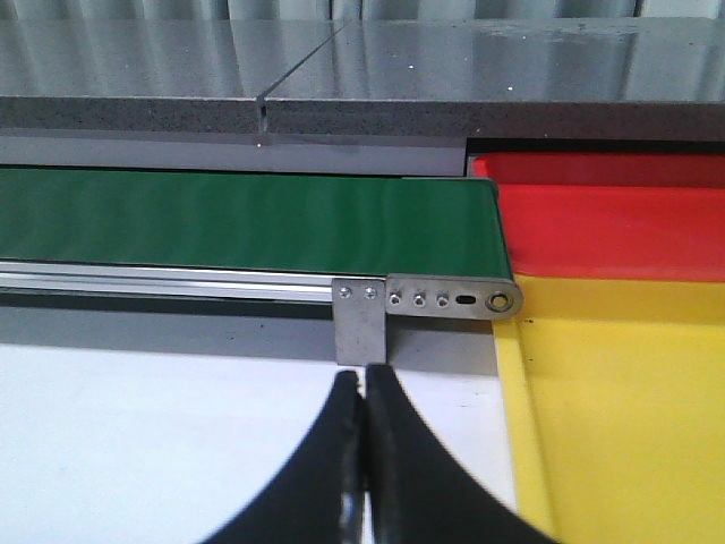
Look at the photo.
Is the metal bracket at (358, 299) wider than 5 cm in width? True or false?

False.

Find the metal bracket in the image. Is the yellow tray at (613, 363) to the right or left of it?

right

